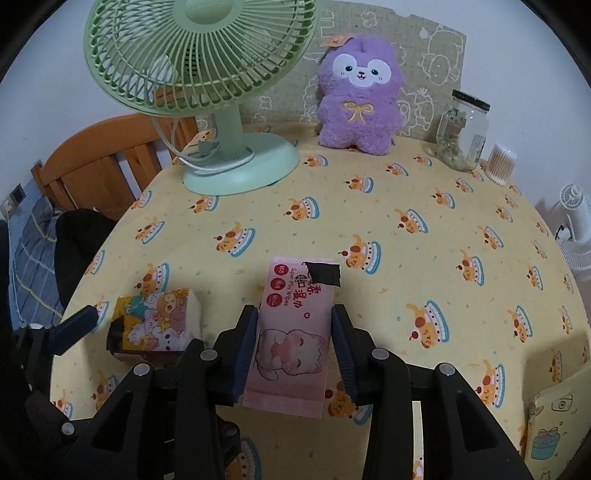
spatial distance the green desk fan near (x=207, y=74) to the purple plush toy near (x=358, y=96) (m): 0.229
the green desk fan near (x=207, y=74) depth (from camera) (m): 0.136
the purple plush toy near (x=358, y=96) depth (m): 0.268
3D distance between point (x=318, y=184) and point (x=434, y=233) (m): 0.148
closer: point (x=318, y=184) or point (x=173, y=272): point (x=173, y=272)
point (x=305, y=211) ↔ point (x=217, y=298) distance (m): 0.126
